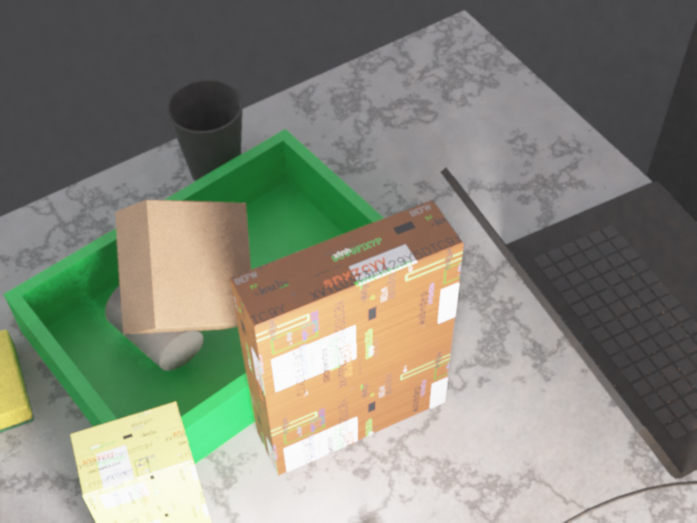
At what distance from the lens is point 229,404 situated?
40.86 inches

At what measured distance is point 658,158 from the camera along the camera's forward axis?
198.1 centimetres

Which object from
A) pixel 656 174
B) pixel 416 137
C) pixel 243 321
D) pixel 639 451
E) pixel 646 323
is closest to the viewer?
pixel 243 321

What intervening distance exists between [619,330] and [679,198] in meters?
0.92

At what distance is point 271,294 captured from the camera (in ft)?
2.82

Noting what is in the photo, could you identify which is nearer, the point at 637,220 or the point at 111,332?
the point at 111,332

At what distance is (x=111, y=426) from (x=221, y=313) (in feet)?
0.59

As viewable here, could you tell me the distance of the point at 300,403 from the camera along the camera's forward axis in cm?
96.8

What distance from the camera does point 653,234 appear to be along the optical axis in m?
1.23

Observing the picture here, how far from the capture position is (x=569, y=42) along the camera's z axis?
254.3 centimetres

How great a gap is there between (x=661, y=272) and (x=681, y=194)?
2.733 ft

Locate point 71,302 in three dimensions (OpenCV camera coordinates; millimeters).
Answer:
(-313, 46, 1172)

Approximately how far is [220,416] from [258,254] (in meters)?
0.25

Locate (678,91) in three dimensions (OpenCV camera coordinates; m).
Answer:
(0.586, -0.303, 1.846)

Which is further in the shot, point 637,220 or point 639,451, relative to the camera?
point 637,220

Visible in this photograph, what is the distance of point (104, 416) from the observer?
1.02m

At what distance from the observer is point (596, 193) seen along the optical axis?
1282 mm

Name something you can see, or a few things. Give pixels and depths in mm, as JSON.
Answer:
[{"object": "laptop", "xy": [624, 306], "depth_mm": 1165}]
